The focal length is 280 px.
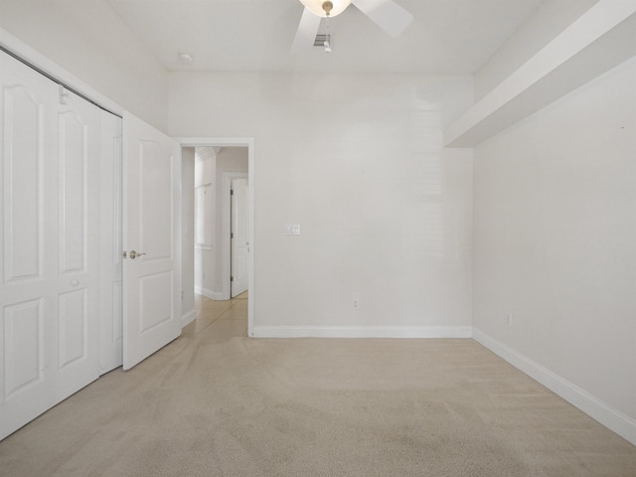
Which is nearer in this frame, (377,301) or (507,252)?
(507,252)

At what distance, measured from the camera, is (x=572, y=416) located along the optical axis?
1770mm

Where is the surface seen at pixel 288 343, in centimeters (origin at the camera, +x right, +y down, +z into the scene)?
(-30, 109, 294)

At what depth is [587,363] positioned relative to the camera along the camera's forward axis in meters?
1.82

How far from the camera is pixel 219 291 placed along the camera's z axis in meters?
5.01

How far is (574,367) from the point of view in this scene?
191cm

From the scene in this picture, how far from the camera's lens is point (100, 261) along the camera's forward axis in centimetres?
221

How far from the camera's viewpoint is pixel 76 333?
78.6 inches

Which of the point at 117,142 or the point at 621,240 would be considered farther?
the point at 117,142

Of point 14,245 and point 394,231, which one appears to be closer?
point 14,245

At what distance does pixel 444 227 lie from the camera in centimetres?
312

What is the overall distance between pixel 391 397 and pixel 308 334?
128 cm

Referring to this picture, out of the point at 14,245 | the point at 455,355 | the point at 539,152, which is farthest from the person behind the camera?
the point at 455,355

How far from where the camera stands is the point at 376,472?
1.34m

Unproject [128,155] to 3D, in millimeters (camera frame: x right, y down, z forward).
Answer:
(-1547, -678, 2312)

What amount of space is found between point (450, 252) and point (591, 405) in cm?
163

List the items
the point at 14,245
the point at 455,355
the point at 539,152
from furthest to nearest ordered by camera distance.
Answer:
the point at 455,355 → the point at 539,152 → the point at 14,245

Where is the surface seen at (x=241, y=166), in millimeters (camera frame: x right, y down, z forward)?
(-1334, -1264, 4965)

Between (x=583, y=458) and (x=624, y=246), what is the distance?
116 centimetres

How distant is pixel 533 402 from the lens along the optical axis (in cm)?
191

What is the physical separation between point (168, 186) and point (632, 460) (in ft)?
12.4

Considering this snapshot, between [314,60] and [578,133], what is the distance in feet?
7.61

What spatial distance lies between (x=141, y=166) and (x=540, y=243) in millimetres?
3355
